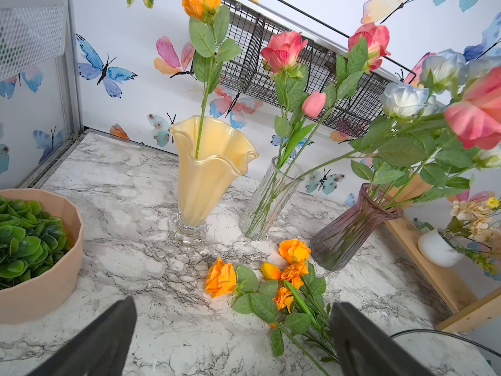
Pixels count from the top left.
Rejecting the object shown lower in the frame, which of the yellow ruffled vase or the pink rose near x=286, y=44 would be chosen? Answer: the pink rose
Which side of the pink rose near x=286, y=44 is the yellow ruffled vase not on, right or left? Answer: right
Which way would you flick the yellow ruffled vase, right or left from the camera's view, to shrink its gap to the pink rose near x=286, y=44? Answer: right
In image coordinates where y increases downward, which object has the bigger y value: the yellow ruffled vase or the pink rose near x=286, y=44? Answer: the yellow ruffled vase
